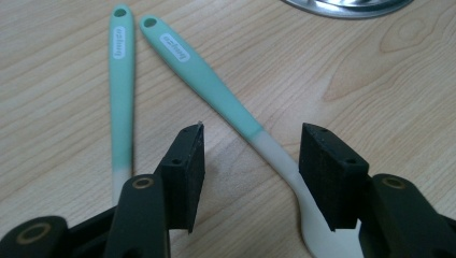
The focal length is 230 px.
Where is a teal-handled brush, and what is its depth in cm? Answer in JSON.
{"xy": [120, 23], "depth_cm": 14.2}
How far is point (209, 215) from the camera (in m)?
0.112
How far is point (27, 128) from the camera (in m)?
0.124
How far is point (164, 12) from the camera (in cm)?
15.4
